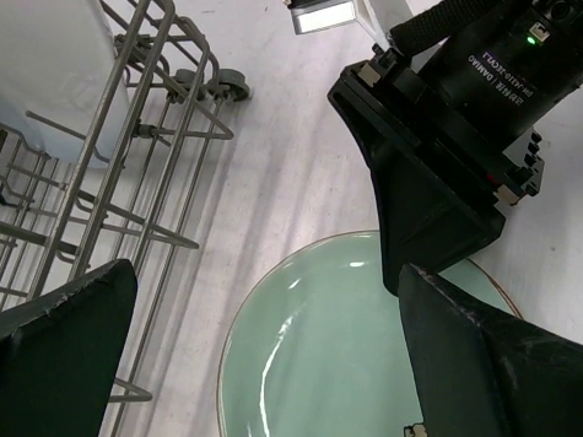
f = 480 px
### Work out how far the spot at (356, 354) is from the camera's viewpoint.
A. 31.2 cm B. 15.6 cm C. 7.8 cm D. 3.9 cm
A

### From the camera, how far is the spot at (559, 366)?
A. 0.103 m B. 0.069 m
B

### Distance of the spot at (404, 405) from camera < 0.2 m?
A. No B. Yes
A

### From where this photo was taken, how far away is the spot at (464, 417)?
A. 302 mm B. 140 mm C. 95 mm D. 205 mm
C

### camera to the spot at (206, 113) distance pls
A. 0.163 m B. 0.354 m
B

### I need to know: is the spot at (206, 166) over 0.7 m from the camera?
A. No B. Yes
A

